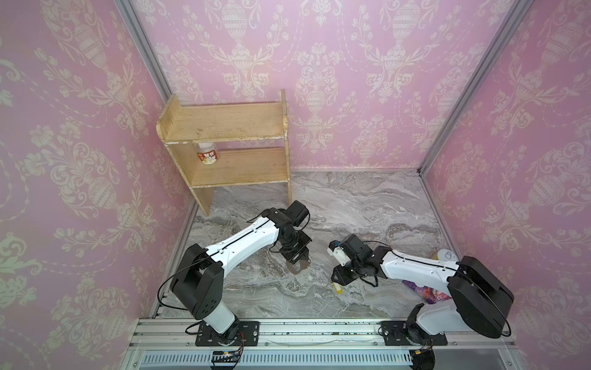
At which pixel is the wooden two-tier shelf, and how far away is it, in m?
(232, 167), 0.955 m
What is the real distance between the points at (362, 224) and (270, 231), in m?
0.573
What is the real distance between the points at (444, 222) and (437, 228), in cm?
11.0
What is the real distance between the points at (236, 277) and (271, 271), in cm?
13.3
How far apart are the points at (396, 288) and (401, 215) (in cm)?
34.1
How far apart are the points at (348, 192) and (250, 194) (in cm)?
48.5
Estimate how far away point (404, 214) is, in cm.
106.1
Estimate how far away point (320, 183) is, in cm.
118.7
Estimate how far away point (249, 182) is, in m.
0.899
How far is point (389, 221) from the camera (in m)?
1.029
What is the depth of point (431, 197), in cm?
118.0
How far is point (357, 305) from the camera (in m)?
0.808
